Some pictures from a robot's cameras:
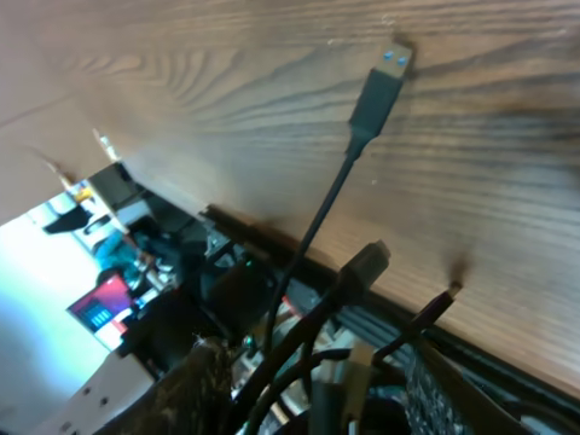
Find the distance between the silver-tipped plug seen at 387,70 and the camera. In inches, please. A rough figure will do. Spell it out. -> seven inches
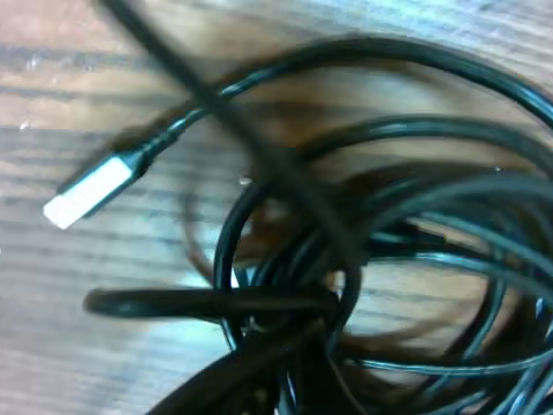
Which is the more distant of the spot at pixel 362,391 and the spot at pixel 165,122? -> the spot at pixel 362,391
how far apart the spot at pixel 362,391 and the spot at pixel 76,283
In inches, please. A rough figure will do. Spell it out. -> four inches
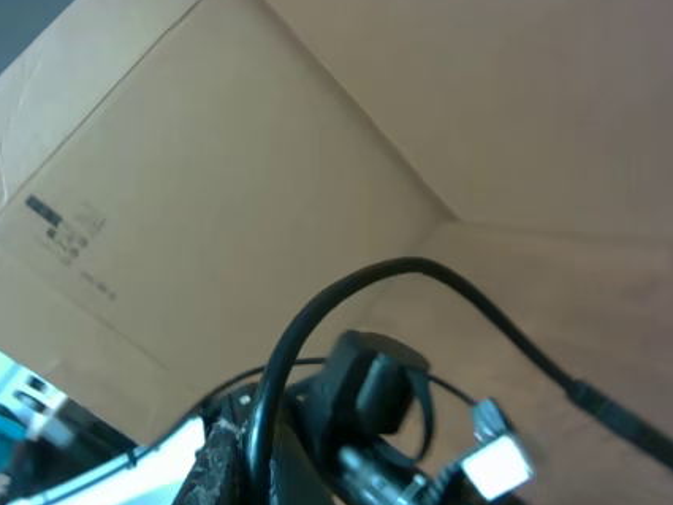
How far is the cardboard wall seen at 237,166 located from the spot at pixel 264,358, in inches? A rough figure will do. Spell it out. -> fifteen inches
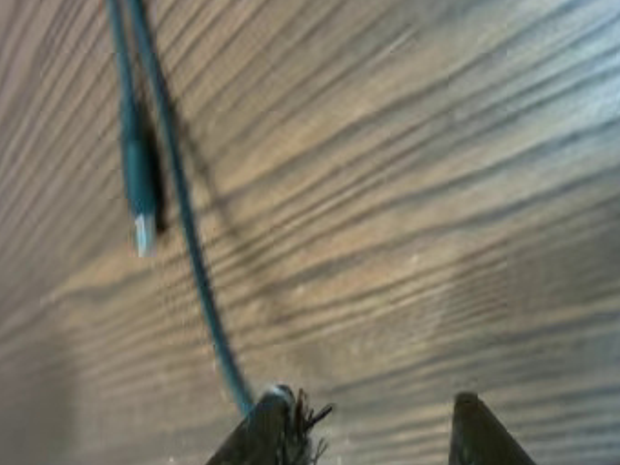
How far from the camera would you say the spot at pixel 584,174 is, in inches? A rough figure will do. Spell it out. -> five inches
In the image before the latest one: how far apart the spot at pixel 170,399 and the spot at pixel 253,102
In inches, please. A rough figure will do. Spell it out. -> twenty-three inches
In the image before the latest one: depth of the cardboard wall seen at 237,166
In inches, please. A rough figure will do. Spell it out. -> thirty-eight inches
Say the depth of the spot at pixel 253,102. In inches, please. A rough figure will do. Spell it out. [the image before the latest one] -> thirty-eight inches
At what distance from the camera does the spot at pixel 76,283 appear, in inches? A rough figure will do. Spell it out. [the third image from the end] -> five inches
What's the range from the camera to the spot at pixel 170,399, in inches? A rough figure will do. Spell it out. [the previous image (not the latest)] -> thirty-seven inches
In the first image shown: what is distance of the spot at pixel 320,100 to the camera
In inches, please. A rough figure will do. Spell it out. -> nine inches
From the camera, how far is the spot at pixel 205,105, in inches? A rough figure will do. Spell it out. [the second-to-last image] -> thirty-seven inches
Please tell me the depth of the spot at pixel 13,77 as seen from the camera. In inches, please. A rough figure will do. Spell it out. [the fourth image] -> ten inches
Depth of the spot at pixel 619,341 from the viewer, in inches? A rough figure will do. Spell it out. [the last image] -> five inches
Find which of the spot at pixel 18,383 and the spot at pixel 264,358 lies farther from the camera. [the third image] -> the spot at pixel 18,383
